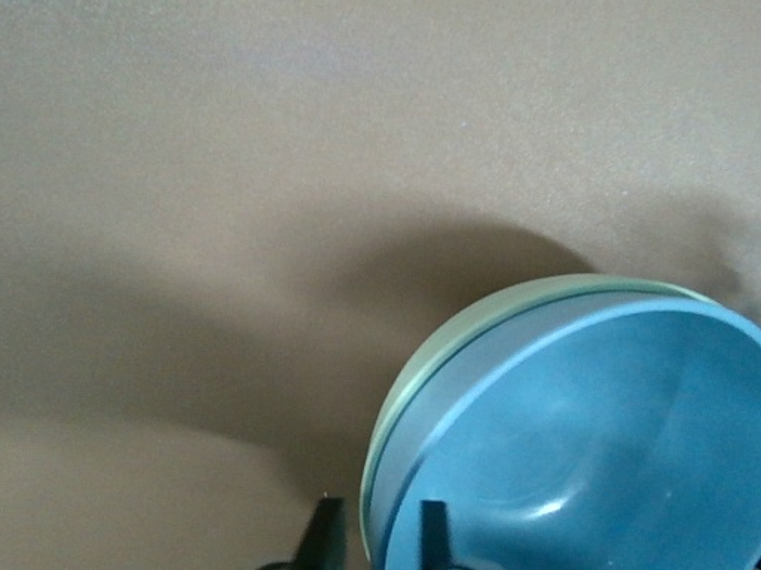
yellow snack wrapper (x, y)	No yellow snack wrapper in this image
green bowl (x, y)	(410,374)
